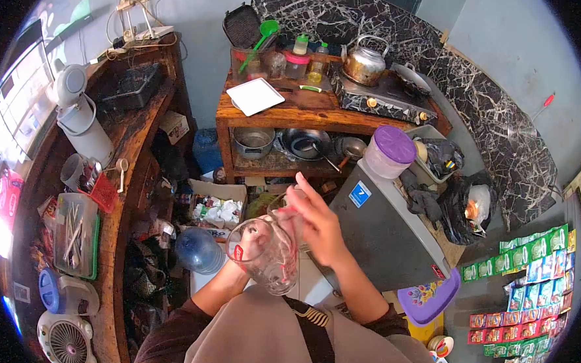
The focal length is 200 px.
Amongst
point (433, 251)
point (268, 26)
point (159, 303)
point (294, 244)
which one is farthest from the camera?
point (268, 26)

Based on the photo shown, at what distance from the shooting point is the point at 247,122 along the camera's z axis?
86.7 cm

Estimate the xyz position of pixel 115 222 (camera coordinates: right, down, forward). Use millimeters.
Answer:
(-632, 147, 510)

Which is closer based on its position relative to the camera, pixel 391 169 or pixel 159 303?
pixel 391 169

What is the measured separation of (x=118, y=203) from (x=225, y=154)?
626 millimetres

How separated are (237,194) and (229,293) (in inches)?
48.26

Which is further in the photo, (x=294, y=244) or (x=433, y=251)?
(x=433, y=251)

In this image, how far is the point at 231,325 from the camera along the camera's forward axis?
7.95 inches

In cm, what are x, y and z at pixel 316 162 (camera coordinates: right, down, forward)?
(16.8, -11.9, 128.2)

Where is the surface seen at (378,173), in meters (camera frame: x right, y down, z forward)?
(0.268, -0.024, 0.576)

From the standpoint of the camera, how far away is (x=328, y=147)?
1.327 meters

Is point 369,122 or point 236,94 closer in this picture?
point 236,94

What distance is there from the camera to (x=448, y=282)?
0.731 metres

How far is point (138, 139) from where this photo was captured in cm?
68.8

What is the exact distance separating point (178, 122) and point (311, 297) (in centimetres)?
152.6

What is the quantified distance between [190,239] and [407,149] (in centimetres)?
114.0

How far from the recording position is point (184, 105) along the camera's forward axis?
1.149 m

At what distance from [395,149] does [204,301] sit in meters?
0.595

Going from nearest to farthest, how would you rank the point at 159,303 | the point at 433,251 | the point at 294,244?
the point at 294,244 → the point at 433,251 → the point at 159,303

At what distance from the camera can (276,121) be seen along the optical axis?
2.896 feet

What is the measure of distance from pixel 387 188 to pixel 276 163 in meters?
0.811

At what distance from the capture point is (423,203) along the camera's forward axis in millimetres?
527

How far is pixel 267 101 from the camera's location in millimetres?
821
